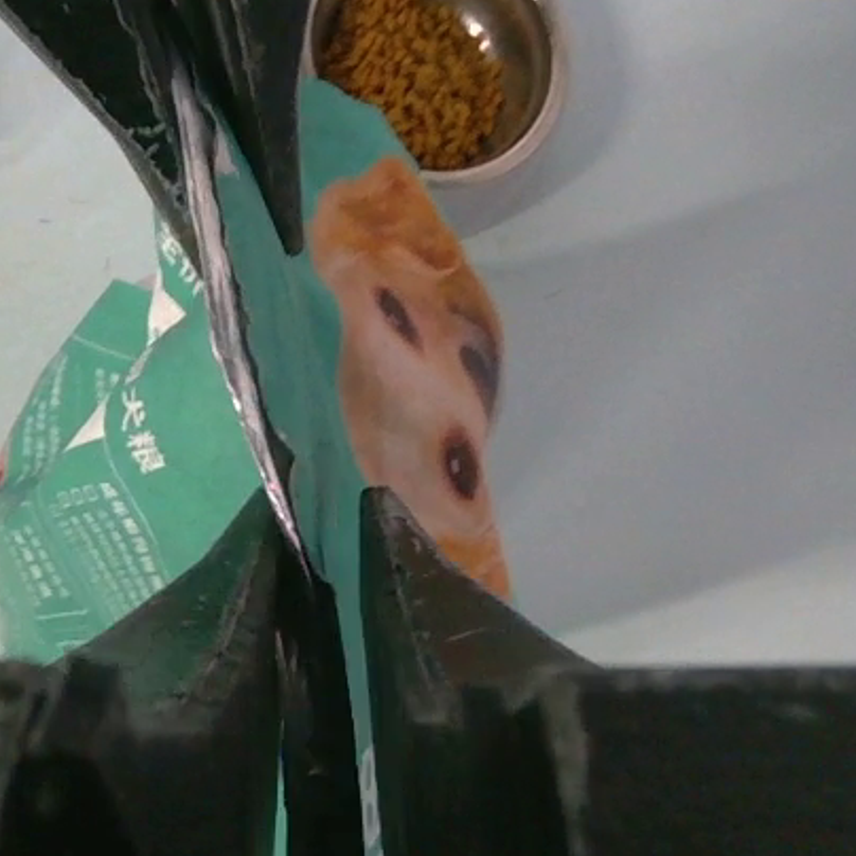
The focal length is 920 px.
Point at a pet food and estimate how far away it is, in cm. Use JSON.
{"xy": [407, 62], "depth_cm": 45.8}
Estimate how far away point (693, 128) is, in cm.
51.2
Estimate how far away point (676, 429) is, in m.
0.503
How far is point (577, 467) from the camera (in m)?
0.493
